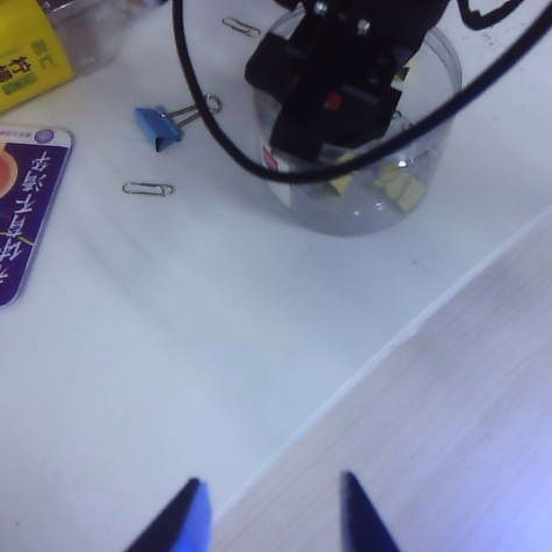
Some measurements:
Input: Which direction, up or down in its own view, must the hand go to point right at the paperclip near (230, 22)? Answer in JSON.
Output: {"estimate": "up"}
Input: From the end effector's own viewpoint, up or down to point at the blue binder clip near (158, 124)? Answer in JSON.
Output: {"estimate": "up"}
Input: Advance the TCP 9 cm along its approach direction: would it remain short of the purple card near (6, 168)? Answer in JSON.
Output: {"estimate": true}
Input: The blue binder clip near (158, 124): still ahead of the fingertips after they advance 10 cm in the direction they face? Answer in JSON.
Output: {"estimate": true}
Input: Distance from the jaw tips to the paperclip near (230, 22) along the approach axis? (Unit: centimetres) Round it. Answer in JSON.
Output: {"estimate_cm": 32}
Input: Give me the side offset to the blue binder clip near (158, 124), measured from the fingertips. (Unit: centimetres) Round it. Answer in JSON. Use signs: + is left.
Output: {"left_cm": 9}
